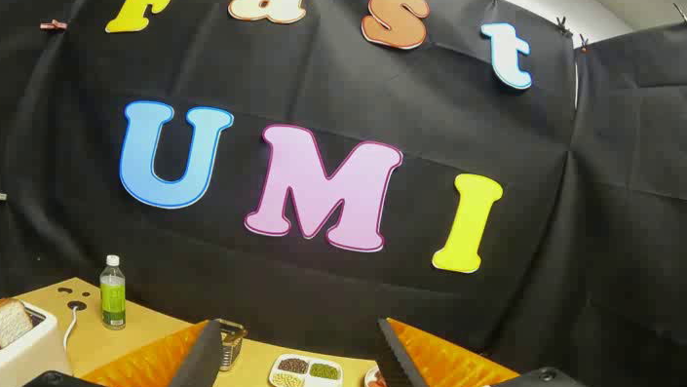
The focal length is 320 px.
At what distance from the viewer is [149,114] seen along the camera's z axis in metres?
0.731

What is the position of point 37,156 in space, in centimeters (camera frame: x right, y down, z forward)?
(-98.8, -14.5, 67.3)

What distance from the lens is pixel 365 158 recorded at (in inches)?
30.71

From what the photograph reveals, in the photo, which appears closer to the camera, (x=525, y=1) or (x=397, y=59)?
(x=397, y=59)

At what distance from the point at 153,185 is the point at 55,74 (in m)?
0.677

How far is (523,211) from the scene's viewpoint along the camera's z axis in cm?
83.5

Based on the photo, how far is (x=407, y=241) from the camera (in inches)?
31.35

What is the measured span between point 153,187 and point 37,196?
490 mm

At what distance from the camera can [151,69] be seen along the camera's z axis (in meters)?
0.731

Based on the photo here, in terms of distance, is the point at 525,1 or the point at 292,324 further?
the point at 525,1

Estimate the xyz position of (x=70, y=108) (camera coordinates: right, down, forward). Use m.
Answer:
(-0.853, -0.318, 0.702)

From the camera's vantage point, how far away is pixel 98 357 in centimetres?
42.3

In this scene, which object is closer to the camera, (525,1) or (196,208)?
(196,208)

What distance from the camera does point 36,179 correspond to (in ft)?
2.212

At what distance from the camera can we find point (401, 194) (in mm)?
794

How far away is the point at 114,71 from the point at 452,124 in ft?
3.303

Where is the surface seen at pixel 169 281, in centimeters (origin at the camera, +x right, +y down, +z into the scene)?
(-46.5, 27.5, 74.1)

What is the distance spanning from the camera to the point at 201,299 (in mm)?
749

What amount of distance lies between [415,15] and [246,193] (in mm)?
769

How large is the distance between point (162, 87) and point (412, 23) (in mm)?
747

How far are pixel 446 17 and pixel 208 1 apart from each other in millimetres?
736
